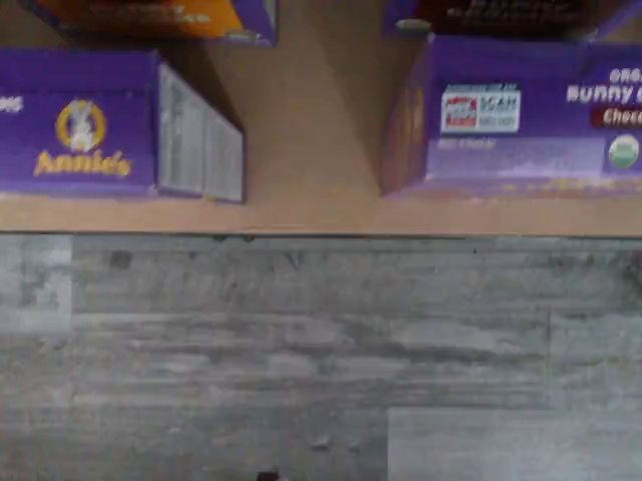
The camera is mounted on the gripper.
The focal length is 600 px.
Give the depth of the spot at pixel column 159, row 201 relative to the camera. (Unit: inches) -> About 15.9 inches.
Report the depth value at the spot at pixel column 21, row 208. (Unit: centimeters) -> About 40.6 centimeters.
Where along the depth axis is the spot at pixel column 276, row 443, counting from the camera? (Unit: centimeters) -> About 48.2 centimeters.
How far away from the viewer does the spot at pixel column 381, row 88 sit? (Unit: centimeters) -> About 40.0 centimeters.
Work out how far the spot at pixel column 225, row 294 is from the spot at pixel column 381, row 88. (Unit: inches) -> About 7.8 inches.
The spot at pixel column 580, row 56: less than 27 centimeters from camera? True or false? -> True.
